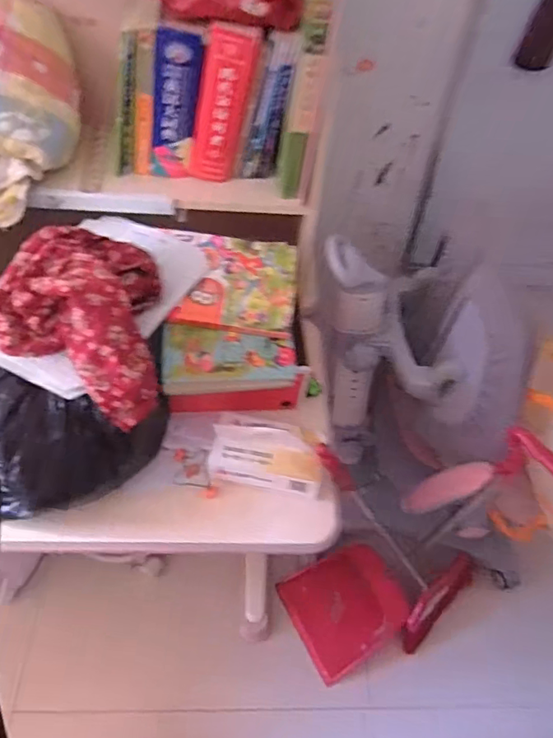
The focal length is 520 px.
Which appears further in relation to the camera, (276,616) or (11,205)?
(276,616)

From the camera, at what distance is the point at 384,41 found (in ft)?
2.64

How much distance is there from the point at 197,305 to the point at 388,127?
489mm

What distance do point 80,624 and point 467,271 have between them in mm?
1087

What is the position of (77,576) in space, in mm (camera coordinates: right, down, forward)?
(-449, 469, 1173)

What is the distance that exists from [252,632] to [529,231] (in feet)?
3.65

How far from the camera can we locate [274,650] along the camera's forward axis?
3.979 feet

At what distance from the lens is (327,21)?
0.62 meters

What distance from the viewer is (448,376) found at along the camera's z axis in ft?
2.77

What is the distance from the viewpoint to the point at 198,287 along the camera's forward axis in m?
0.74

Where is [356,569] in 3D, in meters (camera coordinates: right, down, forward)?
(0.190, 0.475, 1.233)

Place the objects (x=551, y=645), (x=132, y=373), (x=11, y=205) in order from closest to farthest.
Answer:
1. (x=132, y=373)
2. (x=11, y=205)
3. (x=551, y=645)

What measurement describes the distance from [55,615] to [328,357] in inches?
32.55

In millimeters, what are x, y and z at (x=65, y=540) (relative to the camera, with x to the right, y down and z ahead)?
(-274, 223, 675)

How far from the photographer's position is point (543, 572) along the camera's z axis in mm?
1403

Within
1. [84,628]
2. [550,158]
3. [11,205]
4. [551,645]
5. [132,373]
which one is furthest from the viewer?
[551,645]

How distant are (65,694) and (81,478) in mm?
754

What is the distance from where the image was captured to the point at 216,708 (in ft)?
3.87

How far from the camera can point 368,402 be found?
44.37 inches

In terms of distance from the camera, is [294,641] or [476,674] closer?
[294,641]

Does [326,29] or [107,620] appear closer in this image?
[326,29]

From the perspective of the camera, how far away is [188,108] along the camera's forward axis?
2.417 ft

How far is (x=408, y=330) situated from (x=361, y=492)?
1.437 feet
